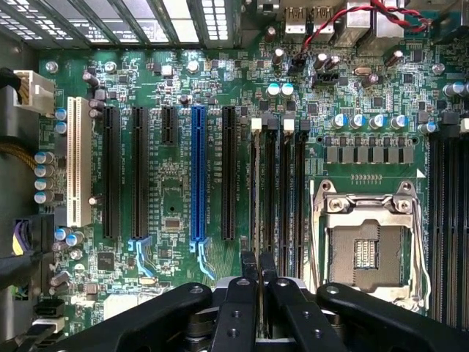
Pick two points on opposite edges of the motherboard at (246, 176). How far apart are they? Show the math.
Actual size ≈ 26.8 cm
Edges: (39, 189), (429, 166)
Size in pixels = √((429 - 39)² + (189 - 166)²) = 391 px
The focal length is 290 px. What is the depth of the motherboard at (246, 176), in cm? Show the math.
Distance from the camera = focal length · actual size / size in pixels = 290 · 26.8 / 391 = 19.9 cm
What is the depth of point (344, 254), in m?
0.197
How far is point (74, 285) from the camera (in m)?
0.202
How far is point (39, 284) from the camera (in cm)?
18.7
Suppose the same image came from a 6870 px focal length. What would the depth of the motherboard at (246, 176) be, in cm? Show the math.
Distance from the camera = focal length · actual size / size in pixels = 6870 · 26.8 / 391 = 470.9 cm
